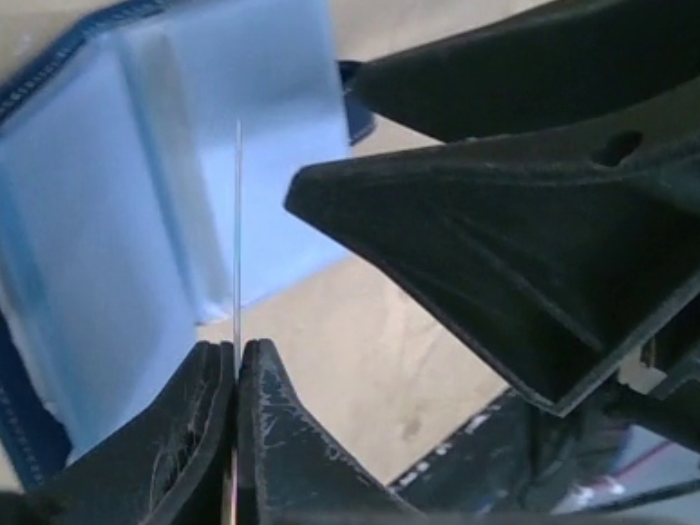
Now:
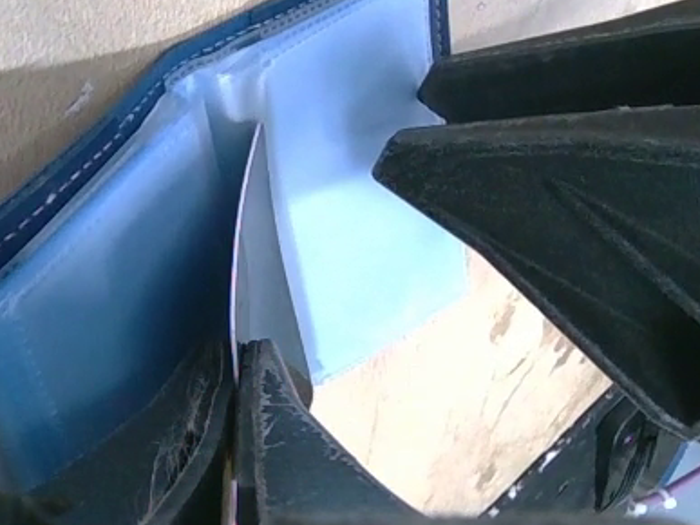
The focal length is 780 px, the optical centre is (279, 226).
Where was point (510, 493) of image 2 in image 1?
[440, 450]
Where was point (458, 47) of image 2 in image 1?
[340, 33]
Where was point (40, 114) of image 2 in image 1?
out of view
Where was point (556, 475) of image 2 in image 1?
[487, 439]
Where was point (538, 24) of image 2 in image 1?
[416, 18]
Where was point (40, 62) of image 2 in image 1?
out of view
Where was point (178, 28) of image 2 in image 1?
out of view
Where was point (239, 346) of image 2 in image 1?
on the gripper
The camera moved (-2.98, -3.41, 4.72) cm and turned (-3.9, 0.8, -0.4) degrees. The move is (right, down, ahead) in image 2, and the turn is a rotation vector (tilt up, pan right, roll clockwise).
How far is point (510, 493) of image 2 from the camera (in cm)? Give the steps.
Same point in image 1: (440, 450)
Lens distortion: small
With the camera's turn undone = (440, 450) rotated by (3.9, -0.8, 0.4) degrees = (425, 394)
Shift in y = 394 - 493 = -99 px
Pixels from centre = 394 - 226 = 168 px
Depth = (focal length * move down - pixels from centre * move ahead) / shift = (780 * (-3.41) - 168 * 4.72) / (-99) = (-2659.8 - 792.96) / (-99) = -3452.76 / (-99) = 34.9 cm
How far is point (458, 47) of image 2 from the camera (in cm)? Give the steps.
Same point in image 1: (340, 33)
Lens distortion: small
With the camera's turn undone = (340, 33) rotated by (3.9, -0.8, 0.4) degrees = (332, -24)
Shift in x = 332 - 458 = -126 px
Pixels from centre = 332 - 279 = 53 px
Depth = (focal length * move right - pixels from centre * move ahead) / shift = (780 * (-2.98) - 53 * 4.72) / (-126) = (-2324.4 - 250.16) / (-126) = -2574.56 / (-126) = 20.4 cm
